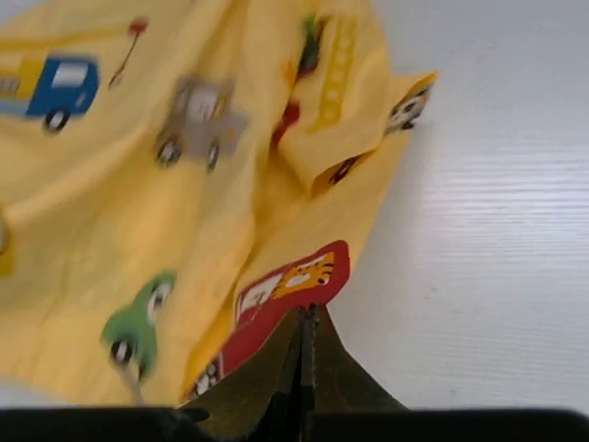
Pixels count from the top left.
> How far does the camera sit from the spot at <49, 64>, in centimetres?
36.8
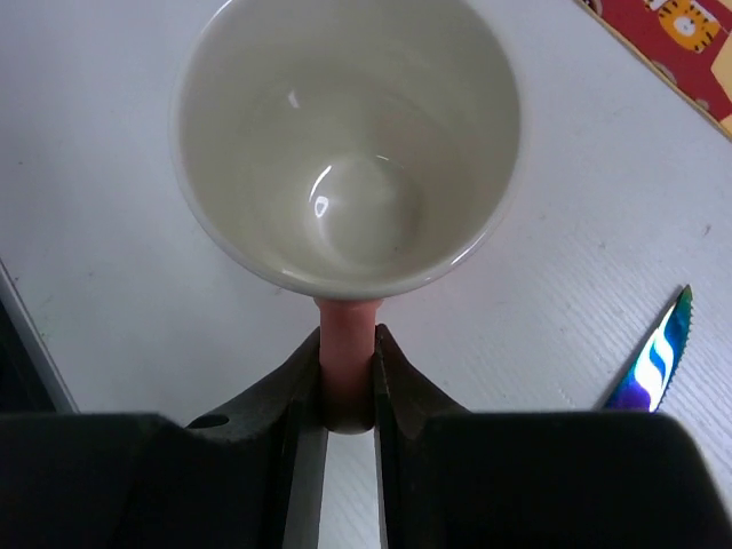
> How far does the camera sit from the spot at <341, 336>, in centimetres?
11.5
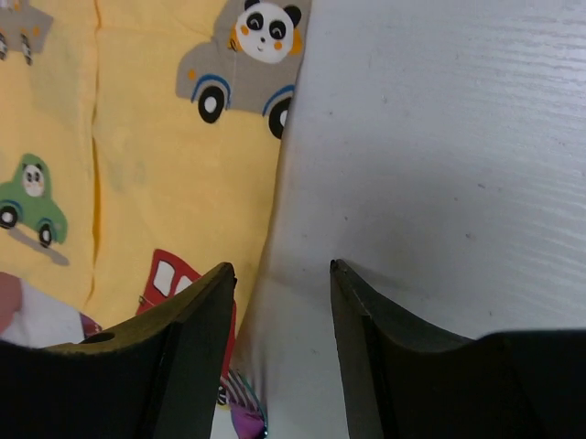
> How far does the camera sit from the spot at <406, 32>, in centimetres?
11.8
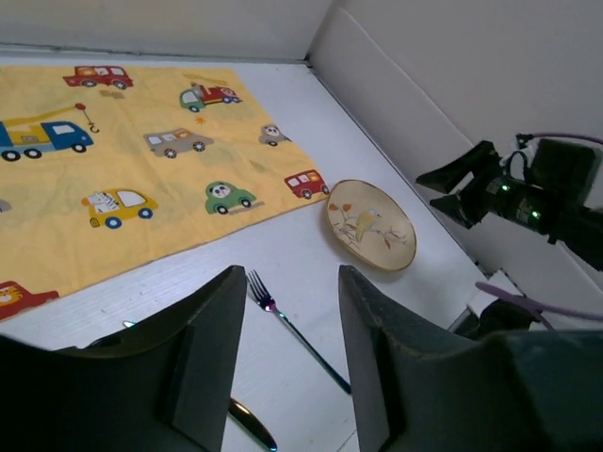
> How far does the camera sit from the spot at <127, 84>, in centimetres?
60.9
